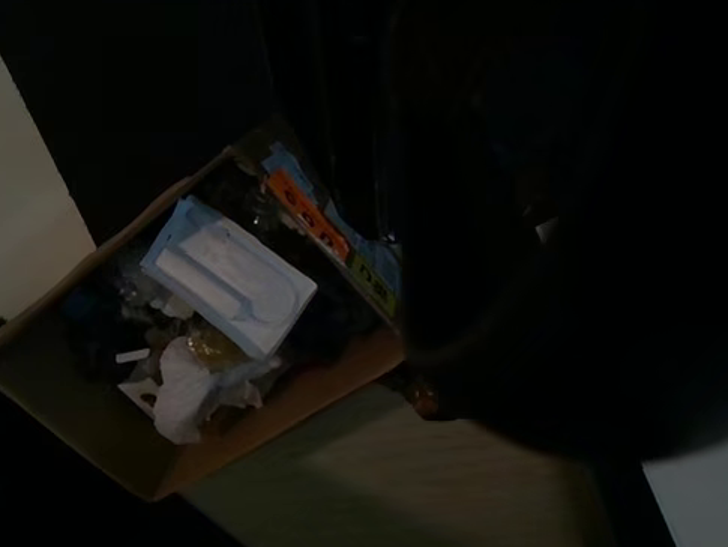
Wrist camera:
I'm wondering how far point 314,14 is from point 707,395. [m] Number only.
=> 0.062
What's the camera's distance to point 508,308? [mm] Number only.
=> 70
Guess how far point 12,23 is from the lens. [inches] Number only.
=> 26.2
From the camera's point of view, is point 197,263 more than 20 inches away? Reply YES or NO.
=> YES.
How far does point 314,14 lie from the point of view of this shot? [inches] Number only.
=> 2.5
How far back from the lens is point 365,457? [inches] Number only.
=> 34.0
